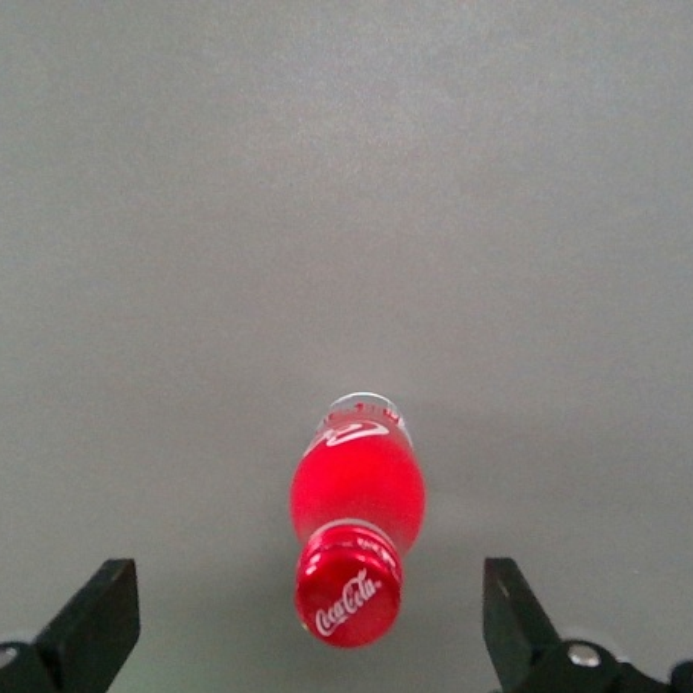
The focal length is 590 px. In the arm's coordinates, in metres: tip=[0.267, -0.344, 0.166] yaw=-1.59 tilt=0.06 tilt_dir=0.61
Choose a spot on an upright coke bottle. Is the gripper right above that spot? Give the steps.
Upright coke bottle: pixel (357, 535)
Going straight down, the gripper lands at: (304, 569)
Gap right in the image: about 0.015 m
Gap up in the image: about 0.010 m
Image right, in the arm's axes = (cos(yaw), sin(yaw)) = (cos(-1.59), sin(-1.59)) = (-0.019, -1.000)
Image up, in the arm's axes = (-sin(yaw), cos(yaw)) = (1.000, -0.019)
Move = gap right * image right + gap up * image up = 0.015 * (-0.019, -1.000) + 0.010 * (1.000, -0.019) = (0.010, -0.015) m
Goal = tip + move = (0.267, -0.344) + (0.010, -0.015) = (0.277, -0.359) m
Length of the move = sqrt(0.010^2 + (-0.015)^2) = 0.018 m
Lined up (within 0.02 m)? 0.018 < 0.02, so yes
